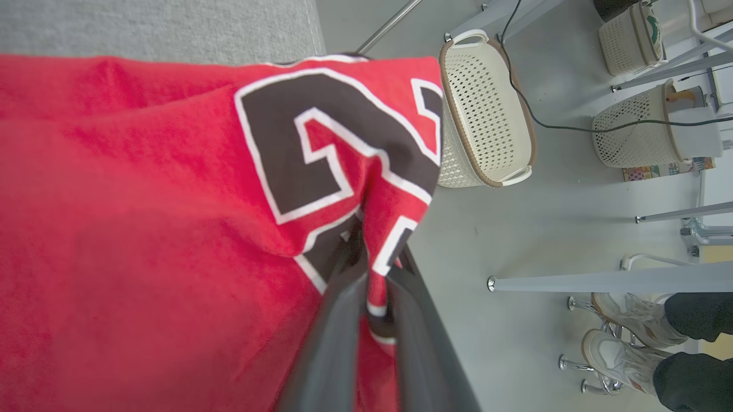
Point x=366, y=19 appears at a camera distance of 70.6 centimetres.
